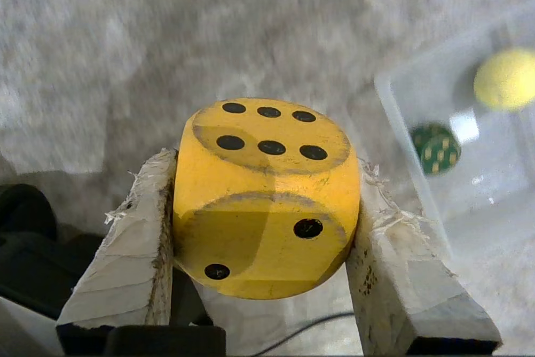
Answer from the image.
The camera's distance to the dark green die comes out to 41 cm.
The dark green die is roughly 5 cm across.
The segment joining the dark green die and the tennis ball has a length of 10 cm.
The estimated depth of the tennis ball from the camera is 37 cm.
